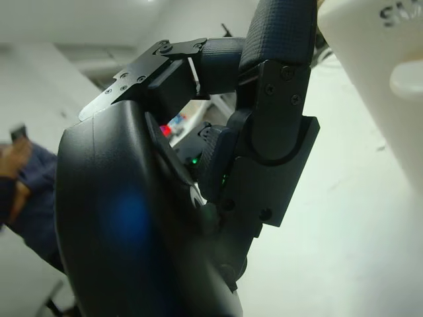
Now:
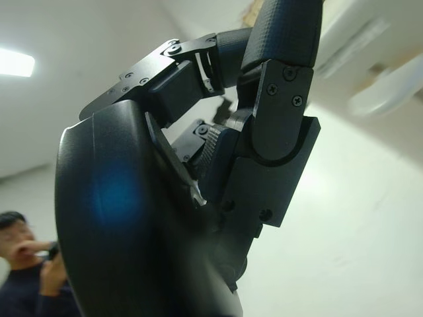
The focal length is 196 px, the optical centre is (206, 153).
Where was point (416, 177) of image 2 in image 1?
[393, 174]
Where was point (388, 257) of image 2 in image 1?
[335, 234]
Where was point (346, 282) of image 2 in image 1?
[288, 242]
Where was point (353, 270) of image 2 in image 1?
[299, 234]
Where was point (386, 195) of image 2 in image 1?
[357, 181]
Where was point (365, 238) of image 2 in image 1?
[320, 211]
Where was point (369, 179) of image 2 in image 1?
[346, 162]
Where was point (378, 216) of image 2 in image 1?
[340, 196]
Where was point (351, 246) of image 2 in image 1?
[305, 214]
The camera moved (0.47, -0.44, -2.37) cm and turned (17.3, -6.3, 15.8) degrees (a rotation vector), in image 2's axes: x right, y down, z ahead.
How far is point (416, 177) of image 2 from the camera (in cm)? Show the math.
In image 1: (393, 174)
Lens distortion: too large to triangulate
Depth ≈ 18.3 cm
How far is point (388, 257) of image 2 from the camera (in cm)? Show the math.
In image 1: (335, 234)
Lens distortion: too large to triangulate
Depth ≈ 17.0 cm
